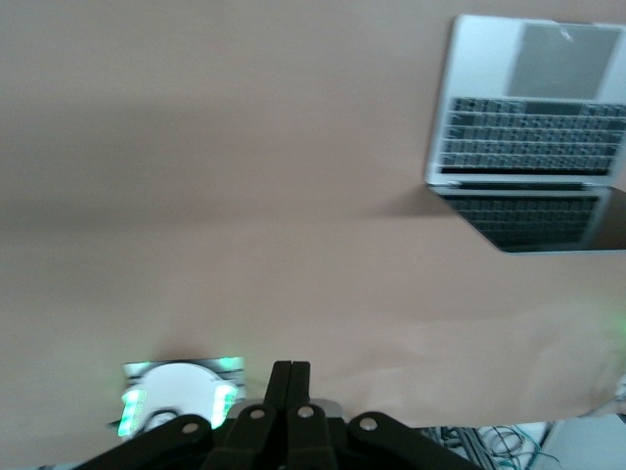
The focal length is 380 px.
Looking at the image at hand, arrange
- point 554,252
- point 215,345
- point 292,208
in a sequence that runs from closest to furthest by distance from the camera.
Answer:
point 554,252 < point 292,208 < point 215,345

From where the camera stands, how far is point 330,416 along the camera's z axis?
12.4cm

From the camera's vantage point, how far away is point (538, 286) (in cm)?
66.5

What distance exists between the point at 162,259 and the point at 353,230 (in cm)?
28.4

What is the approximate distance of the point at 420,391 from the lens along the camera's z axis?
0.766 m

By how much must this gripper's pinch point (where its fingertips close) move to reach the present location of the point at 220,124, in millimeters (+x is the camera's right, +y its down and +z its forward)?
(-108, -205, 307)

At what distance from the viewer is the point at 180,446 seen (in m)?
0.101

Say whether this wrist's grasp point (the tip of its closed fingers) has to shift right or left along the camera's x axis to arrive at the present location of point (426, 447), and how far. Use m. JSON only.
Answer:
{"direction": "right", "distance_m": 0.039}

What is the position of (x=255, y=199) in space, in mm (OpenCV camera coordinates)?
(-83, -55, 524)

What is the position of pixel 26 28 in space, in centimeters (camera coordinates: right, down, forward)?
(-30.7, -22.3, 40.1)

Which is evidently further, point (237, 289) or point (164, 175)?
point (237, 289)

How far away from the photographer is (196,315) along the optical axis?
1.997 feet

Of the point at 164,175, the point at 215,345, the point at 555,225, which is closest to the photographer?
the point at 555,225

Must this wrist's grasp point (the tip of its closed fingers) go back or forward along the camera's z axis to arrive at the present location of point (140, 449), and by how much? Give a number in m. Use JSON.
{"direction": "back", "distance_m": 0.065}

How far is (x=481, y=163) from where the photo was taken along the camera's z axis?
532 mm

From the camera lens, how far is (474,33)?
0.449m

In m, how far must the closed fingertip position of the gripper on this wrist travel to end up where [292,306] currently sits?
0.461

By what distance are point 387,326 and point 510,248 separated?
1.099 feet

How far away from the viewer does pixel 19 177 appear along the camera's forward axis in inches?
18.61

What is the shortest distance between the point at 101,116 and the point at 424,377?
2.289 ft

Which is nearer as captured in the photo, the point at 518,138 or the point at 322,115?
the point at 322,115

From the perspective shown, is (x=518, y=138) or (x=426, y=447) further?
(x=518, y=138)

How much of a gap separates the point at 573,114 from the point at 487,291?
0.992ft

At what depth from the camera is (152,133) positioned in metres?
0.466

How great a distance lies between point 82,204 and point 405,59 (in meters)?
0.454

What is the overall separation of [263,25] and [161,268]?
0.358m

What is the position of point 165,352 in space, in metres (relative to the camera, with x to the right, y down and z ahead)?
(-0.254, 0.191, 0.638)
